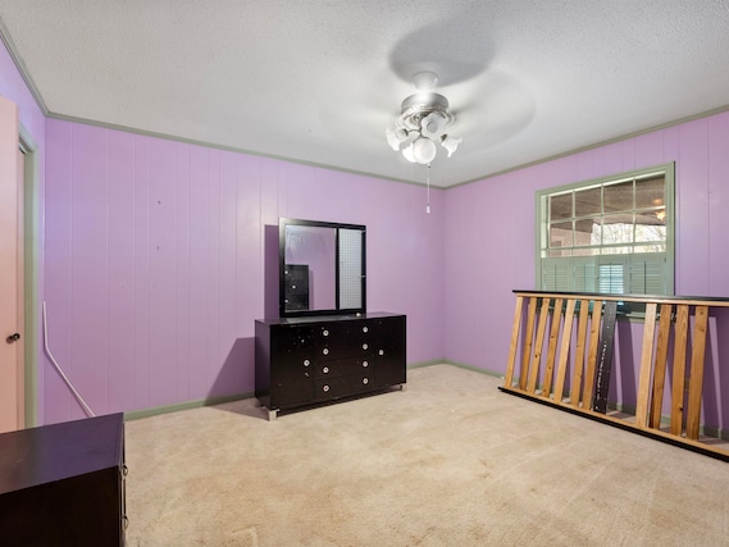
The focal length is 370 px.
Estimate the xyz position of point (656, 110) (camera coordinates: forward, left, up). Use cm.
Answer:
(273, -221, 123)

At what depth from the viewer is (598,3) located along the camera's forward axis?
5.51ft

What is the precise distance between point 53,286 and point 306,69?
2.57 m

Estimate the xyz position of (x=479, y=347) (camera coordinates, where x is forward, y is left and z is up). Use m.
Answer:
(4.61, -1.45, -0.93)

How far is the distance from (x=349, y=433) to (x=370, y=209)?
2650 millimetres

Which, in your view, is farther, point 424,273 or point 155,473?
point 424,273

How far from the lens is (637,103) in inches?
103

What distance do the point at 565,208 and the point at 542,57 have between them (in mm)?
2166

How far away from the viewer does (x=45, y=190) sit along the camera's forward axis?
2.99 meters

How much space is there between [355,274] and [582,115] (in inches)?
103

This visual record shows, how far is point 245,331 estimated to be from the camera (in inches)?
150

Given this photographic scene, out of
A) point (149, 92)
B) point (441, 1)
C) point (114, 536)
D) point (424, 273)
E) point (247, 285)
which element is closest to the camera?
point (114, 536)

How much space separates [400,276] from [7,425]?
3733mm

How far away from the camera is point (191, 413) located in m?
3.42

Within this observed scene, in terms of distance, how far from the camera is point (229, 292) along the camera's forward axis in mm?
3736

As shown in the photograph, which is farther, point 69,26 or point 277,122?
point 277,122

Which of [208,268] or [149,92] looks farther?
[208,268]

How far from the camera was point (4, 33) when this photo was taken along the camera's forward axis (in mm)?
2012

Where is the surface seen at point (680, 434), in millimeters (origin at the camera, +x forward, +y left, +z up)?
(2662, -2344, -1194)

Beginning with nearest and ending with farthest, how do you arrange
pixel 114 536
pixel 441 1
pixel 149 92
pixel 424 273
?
pixel 114 536 → pixel 441 1 → pixel 149 92 → pixel 424 273

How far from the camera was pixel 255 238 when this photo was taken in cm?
386

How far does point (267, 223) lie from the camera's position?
3920 millimetres

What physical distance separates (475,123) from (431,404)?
255cm
